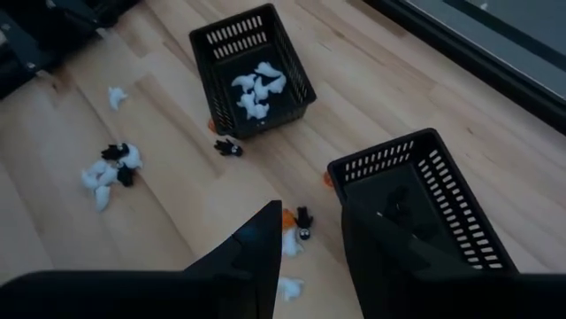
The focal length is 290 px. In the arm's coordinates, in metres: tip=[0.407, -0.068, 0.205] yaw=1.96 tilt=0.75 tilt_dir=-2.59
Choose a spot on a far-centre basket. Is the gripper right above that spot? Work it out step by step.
Far-centre basket: pixel (242, 41)
Where the gripper would land: (324, 252)
Gap right in the picture ≈ -0.095 m
Gap up in the picture ≈ 0.271 m
Picture right, in the arm's axes = (cos(yaw), sin(yaw)) = (cos(1.96), sin(1.96)) = (-0.379, 0.925)
Picture up, in the arm's axes = (-sin(yaw), cos(yaw)) = (-0.925, -0.379)
Move = gap right × picture right + gap up × picture up = -0.095 × (-0.379, 0.925) + 0.271 × (-0.925, -0.379) = (-0.215, -0.191) m
New position = tip + move = (0.407, -0.068) + (-0.215, -0.191) = (0.192, -0.259) m
Length of the move = √((-0.215)² + (-0.191)²) = 0.288 m
Lined up (within 0.02 m)? 0.288 ≥ 0.02, so no
